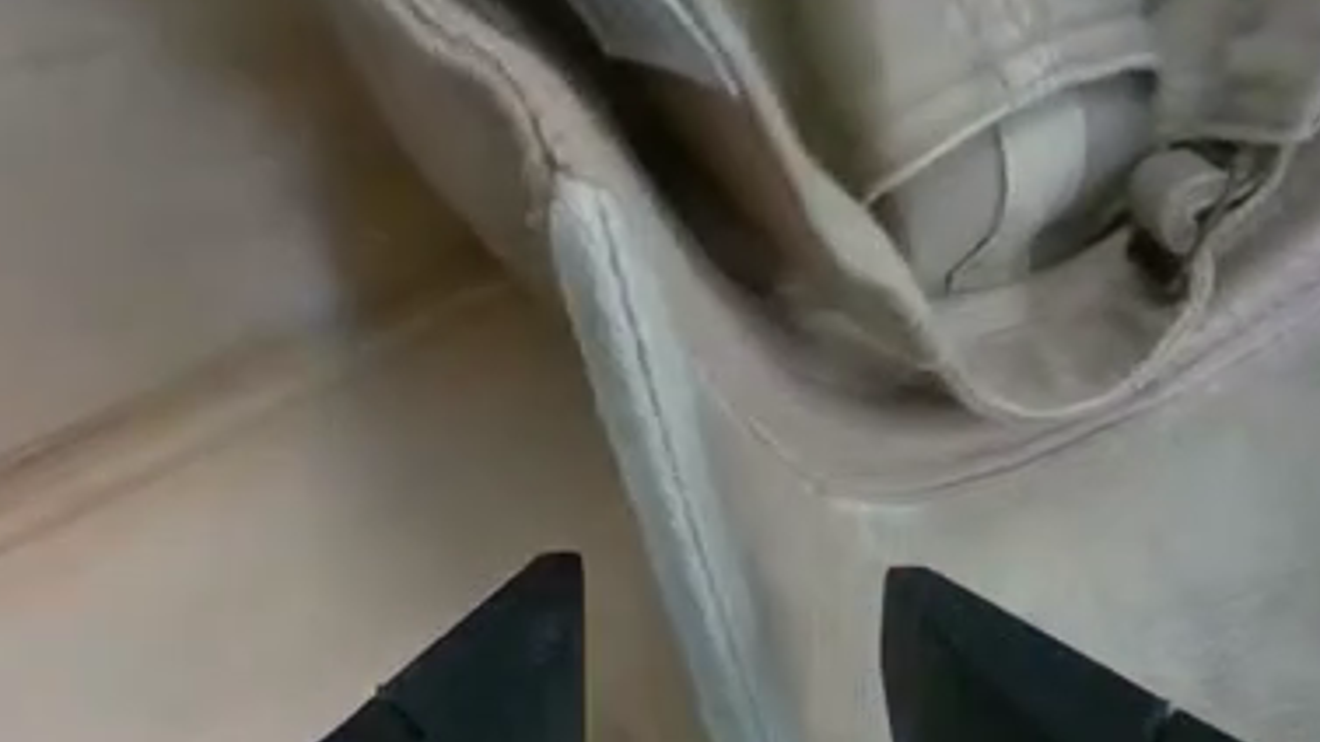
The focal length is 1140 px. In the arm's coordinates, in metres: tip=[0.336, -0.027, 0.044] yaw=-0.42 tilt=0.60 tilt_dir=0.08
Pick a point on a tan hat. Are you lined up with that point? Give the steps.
Tan hat: pixel (1108, 152)
Spot straight below the gripper: (715, 598)
Offset right in the image ≈ 0.061 m
Offset up in the image ≈ 0.049 m
Image right, in the arm's axes = (cos(yaw), sin(yaw)) = (cos(-0.42), sin(-0.42)) = (0.913, -0.408)
Image up, in the arm's axes = (-sin(yaw), cos(yaw)) = (0.408, 0.913)
Move = offset right × image right + offset up × image up = 0.061 × (0.913, -0.408) + 0.049 × (0.408, 0.913) = (0.076, 0.020) m
Goal = tip + move = (0.336, -0.027) + (0.076, 0.020) = (0.412, -0.007) m
Distance to move = √(0.076² + 0.020²) = 0.079 m
Lined up (within 0.02 m)? 0.079 ≥ 0.02, so no
